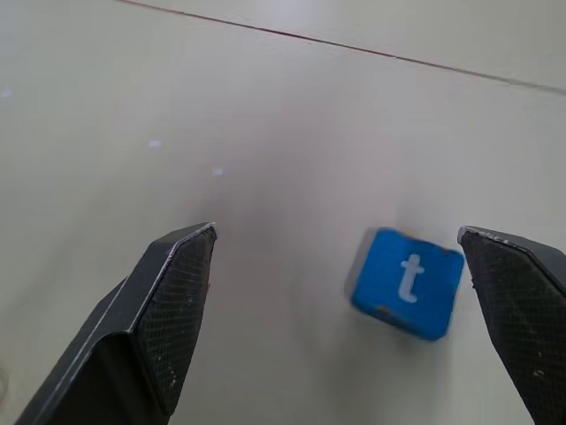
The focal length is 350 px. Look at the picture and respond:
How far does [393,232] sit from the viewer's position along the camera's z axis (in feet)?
0.405

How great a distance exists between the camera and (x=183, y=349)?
7.4 centimetres

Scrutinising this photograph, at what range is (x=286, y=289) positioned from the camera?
122 millimetres

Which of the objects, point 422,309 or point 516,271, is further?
point 422,309

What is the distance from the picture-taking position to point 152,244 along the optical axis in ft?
0.254

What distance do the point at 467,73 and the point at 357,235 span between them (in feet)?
0.385

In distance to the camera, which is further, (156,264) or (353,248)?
(353,248)

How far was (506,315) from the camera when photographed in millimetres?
77

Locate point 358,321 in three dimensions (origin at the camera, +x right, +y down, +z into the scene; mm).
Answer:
(27, 37, 117)

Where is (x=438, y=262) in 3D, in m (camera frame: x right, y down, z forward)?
(0.054, 0.017, 0.118)

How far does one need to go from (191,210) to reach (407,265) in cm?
8.2

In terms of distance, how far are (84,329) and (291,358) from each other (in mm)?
69

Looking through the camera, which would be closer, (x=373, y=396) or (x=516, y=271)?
(x=516, y=271)

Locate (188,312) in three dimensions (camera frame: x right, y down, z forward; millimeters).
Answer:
(-20, 23, 78)

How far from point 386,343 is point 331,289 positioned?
0.024 meters

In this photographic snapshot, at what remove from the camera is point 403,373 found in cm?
10.8

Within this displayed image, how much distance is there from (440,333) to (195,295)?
7.6cm

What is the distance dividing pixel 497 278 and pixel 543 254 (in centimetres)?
1.2

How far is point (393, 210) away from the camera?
13.7 centimetres

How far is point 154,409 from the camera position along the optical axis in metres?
0.065

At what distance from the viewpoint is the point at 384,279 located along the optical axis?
116 mm
